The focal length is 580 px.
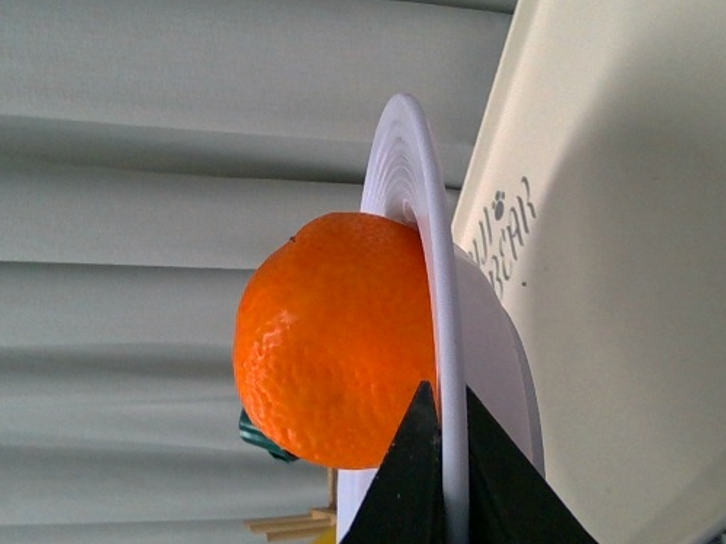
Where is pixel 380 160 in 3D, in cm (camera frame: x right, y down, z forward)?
(0.6, -3.5, 18.2)

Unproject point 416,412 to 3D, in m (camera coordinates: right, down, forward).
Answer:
(0.008, 0.021, 0.088)

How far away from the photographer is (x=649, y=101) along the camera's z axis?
214 millimetres

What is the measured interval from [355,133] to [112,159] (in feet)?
0.58

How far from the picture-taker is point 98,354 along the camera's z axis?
545 millimetres

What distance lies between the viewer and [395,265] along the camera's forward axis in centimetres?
14.1

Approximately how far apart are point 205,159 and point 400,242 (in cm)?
31.4

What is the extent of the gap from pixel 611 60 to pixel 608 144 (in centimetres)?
3.6

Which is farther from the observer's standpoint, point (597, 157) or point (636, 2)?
point (597, 157)

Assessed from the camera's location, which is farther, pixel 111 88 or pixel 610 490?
pixel 111 88

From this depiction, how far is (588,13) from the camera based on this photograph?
0.855 feet

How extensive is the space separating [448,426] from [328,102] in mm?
328

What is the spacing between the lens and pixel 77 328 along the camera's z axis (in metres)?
0.50

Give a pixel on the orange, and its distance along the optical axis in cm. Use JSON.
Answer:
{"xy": [328, 339], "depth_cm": 13.4}

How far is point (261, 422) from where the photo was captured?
5.49 inches

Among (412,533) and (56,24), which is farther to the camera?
(56,24)

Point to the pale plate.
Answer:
[422, 202]

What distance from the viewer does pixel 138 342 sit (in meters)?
0.52

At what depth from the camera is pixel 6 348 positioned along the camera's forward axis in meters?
0.51
